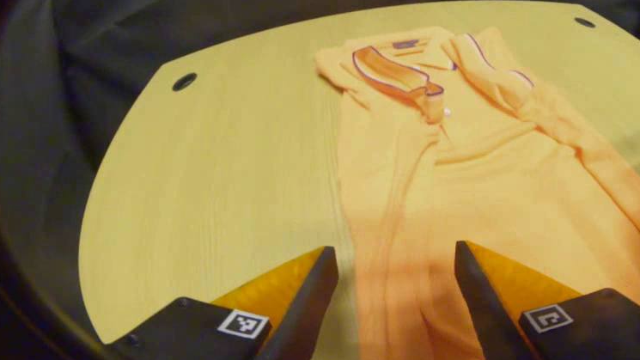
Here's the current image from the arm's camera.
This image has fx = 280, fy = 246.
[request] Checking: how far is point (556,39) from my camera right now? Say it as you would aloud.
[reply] Twenty-eight centimetres.
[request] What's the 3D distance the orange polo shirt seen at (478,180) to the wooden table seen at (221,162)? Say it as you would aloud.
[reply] Twenty-six centimetres.
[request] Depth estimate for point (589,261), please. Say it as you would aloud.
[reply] Thirteen centimetres.
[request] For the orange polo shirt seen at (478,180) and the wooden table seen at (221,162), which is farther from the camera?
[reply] The wooden table.
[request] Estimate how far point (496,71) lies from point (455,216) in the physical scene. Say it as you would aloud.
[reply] Nineteen centimetres.
